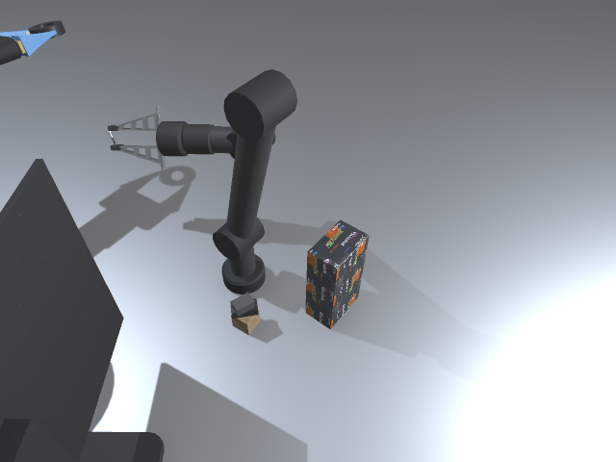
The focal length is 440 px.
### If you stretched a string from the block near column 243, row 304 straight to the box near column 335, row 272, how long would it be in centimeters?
It's about 17.6 cm.

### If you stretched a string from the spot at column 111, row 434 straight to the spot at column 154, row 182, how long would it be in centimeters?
It's about 60.0 cm.

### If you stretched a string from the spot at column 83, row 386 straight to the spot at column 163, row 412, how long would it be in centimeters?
It's about 16.5 cm.

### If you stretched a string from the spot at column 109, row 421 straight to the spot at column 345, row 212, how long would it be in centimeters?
It's about 61.7 cm.

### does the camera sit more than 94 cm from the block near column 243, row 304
no

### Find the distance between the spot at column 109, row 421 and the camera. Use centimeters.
Looks like 67.4 cm.

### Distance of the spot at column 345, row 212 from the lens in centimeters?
The depth is 100.9 cm.

